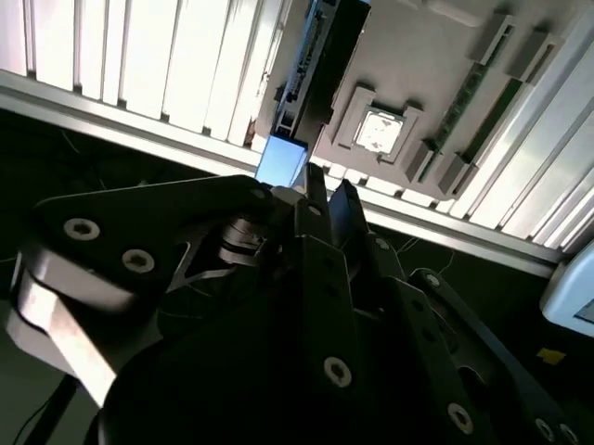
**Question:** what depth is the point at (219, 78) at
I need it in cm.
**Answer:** Approximately 32.1 cm.

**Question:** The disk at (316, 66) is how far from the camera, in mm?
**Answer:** Approximately 168 mm.

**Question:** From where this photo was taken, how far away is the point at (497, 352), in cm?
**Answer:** Approximately 9.9 cm.

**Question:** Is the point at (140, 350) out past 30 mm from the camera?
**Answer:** Yes.

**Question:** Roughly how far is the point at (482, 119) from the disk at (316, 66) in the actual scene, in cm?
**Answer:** Approximately 22.2 cm.

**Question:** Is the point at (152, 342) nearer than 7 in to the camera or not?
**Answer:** Yes.

